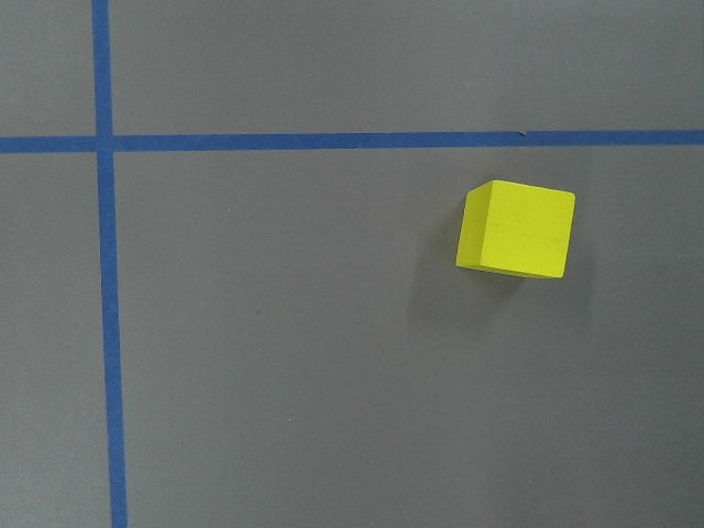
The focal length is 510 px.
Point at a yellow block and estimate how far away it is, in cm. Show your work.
Location: (517, 224)
Endpoints: (463, 221), (569, 237)
Size in the image = √((569 - 463)² + (237 - 221)²) = 107 px
Physical size ≈ 6.4 cm
Distance = focal length × physical size / size in the image = 510 × 6.4 / 107 = 30.5 cm
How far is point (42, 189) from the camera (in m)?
0.317
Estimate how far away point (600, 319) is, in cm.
34.4
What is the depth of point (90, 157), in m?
0.318
